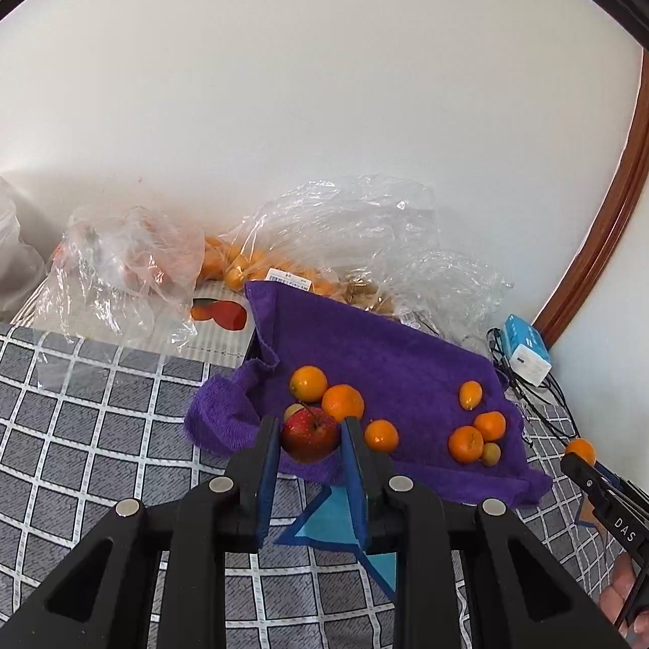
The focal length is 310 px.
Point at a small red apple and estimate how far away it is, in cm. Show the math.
Location: (309, 434)
Opposite edges: (289, 455), (329, 415)
Span in the image = sqrt((329 - 289)^2 + (455 - 415)^2) = 57 px
Actual span ≈ 2.1 cm
Distance = focal length * actual span / span in the image = 310 * 2.1 / 57 = 11.4 cm
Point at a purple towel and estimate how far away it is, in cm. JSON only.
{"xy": [408, 375], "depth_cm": 36.9}
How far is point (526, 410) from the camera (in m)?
0.41
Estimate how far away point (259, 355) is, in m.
0.28
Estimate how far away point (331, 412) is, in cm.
26.2
